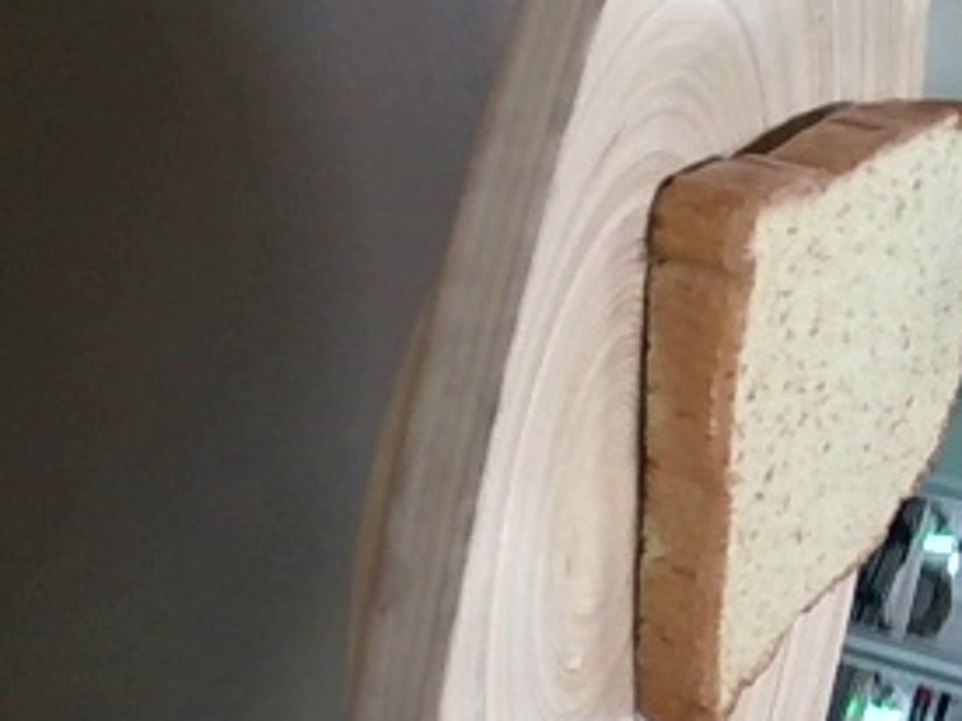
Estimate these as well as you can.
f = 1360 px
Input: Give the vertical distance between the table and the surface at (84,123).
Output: 0.0 cm.
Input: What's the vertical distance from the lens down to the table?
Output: 14.5 cm.
